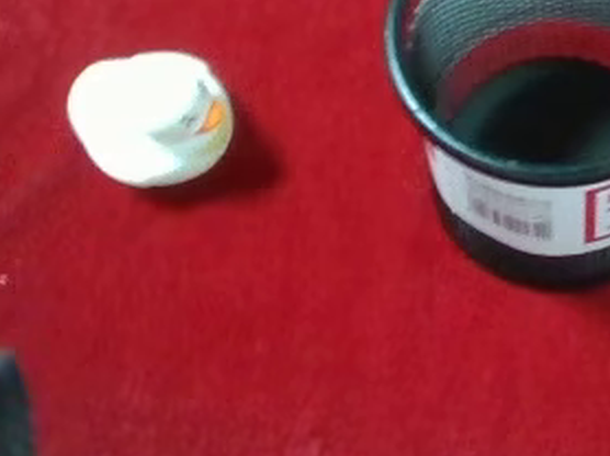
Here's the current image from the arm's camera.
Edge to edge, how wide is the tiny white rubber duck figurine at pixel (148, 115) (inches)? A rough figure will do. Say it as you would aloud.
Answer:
two inches
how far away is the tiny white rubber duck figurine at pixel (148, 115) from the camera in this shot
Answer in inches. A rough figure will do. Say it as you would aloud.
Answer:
sixteen inches
